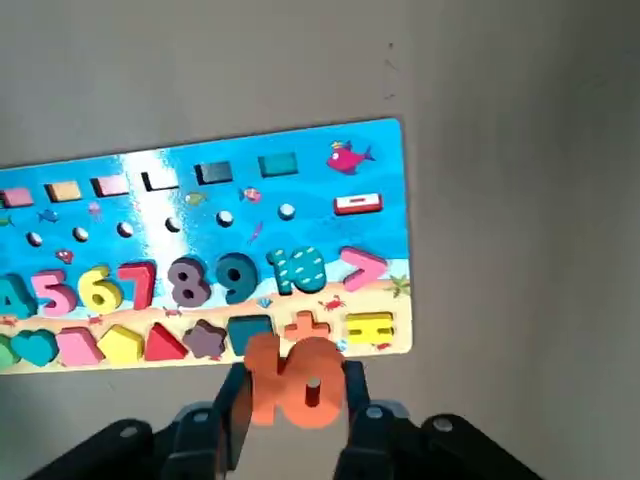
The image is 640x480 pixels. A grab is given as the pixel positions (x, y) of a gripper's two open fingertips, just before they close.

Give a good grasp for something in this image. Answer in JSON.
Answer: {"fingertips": [[224, 240], [252, 311]]}

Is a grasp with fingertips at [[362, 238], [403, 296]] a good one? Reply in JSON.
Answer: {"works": false, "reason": "slips"}

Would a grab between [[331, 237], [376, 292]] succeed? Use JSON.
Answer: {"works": true}

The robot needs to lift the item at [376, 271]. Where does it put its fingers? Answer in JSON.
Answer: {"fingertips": [[332, 231], [385, 292]]}

